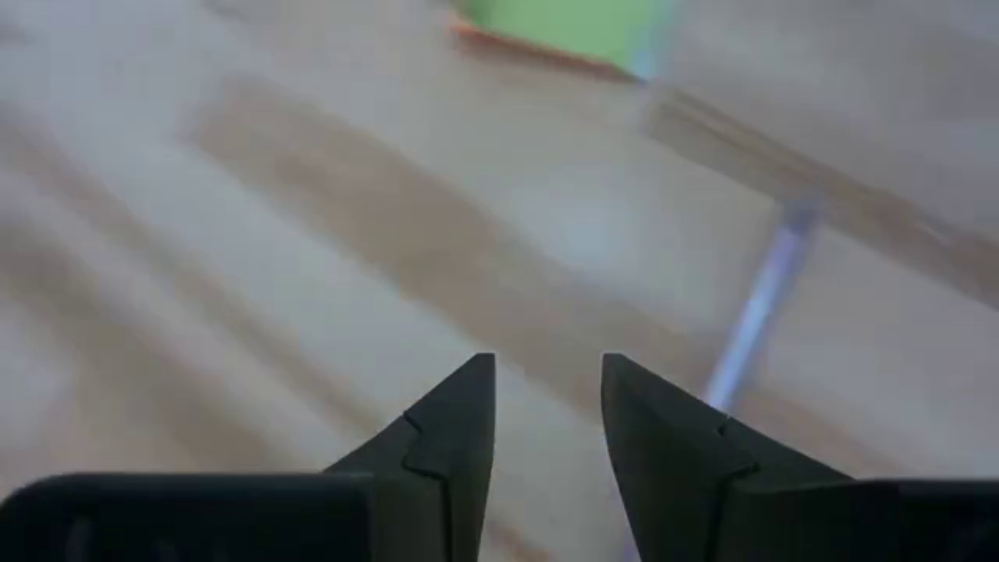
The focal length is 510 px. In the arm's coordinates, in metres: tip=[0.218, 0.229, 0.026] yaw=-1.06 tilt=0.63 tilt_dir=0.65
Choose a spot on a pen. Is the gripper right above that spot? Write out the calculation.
Pen: at (756, 305)
Where the gripper would land: (551, 382)
Offset right in the image ≈ 0.065 m
Offset up in the image ≈ 0.023 m
Image right, in the arm's axes = (cos(yaw), sin(yaw)) = (cos(-1.06), sin(-1.06)) = (0.489, -0.872)
Image up, in the arm's axes = (-sin(yaw), cos(yaw)) = (0.872, 0.489)
Move = offset right · image right + offset up · image up = 0.065 · (0.489, -0.872) + 0.023 · (0.872, 0.489) = (0.052, -0.045) m
Target = tip + move = (0.218, 0.229) + (0.052, -0.045) = (0.270, 0.184) m
Length of the move = √(0.052² + (-0.045)²) = 0.069 m
Lined up (within 0.02 m)? 0.069 ≥ 0.02, so no
